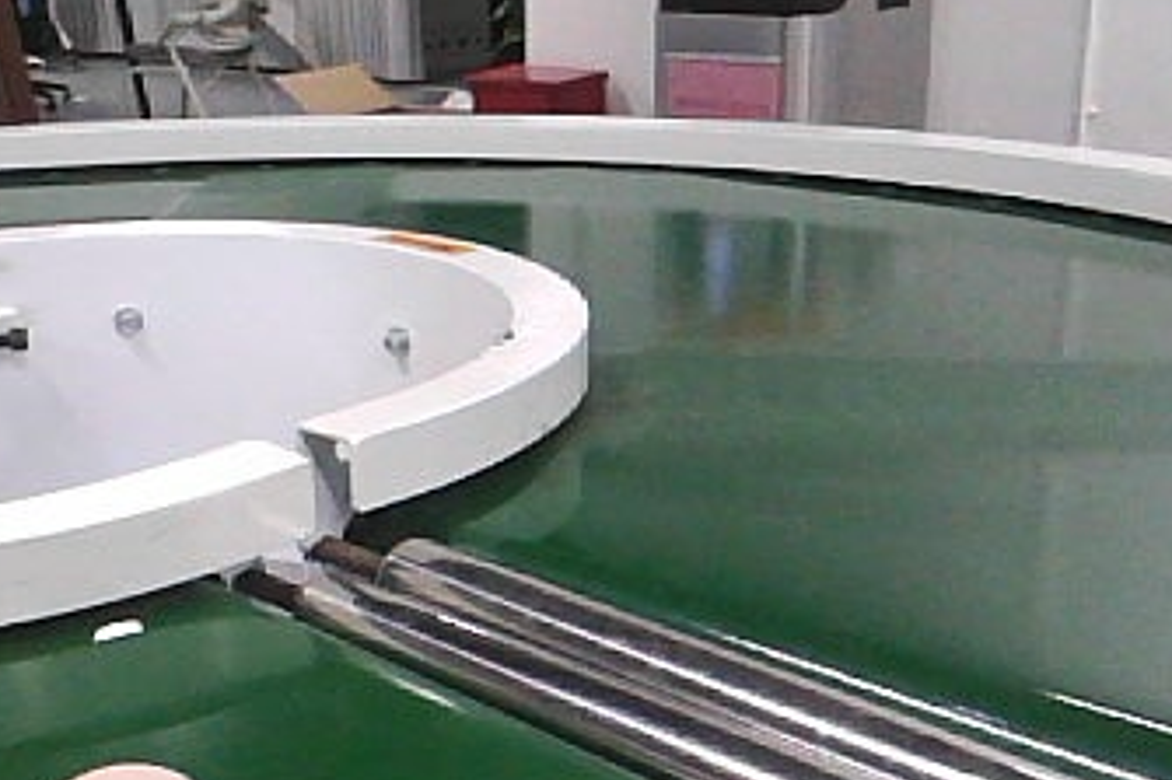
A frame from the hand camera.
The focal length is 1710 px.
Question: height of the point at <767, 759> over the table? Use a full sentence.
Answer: Measured up from the table, the point at <767, 759> is at 0.000m.

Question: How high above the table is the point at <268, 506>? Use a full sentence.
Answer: The point at <268, 506> is 0.026m above the table.

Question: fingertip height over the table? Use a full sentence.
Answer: The fingertips are 0.183m off the table.

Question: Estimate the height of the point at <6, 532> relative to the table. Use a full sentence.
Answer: The point at <6, 532> is 0.038m above the table.

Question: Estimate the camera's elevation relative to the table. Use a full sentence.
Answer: The lens's height over the table is 0.254m.

